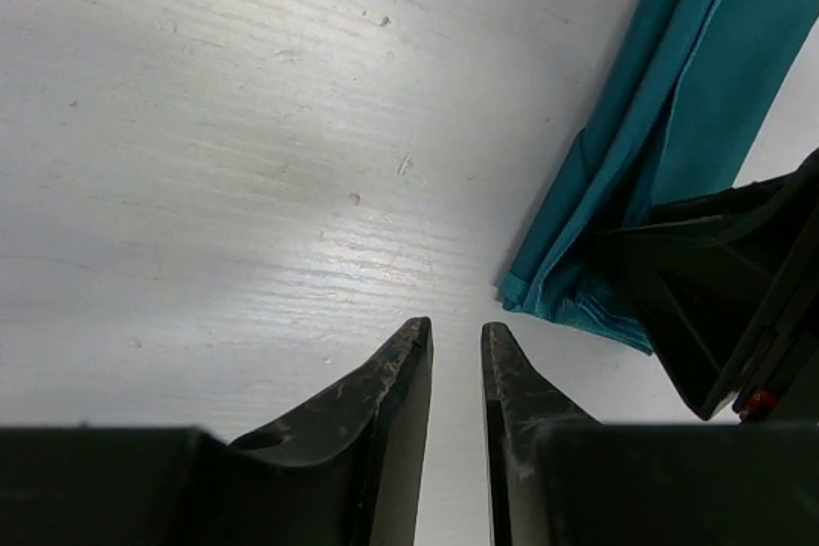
the plain teal soft-cloth napkin seen at column 726, row 11 depth along approach from fingertips (cm) ... 14.0
the plain teal soft-cloth napkin seen at column 726, row 11 lateral side relative to the gripper ... right
